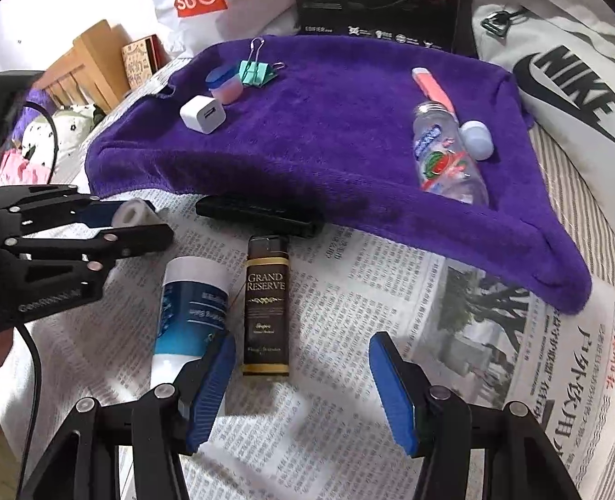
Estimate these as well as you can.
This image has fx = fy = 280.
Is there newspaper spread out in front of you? Yes, there is.
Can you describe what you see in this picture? Black gripper fingers with blue pads reach towards a small dark bottle and a white and blue container on newspaper, with a purple cloth holding a clear bottle, a charger and a binder clip behind them, and another black gripper at the left.
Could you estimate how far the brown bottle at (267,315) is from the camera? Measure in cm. 13.5 cm
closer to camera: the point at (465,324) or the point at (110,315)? The point at (465,324)
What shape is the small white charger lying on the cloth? It is a small block with rounded edges, roughly a cube.
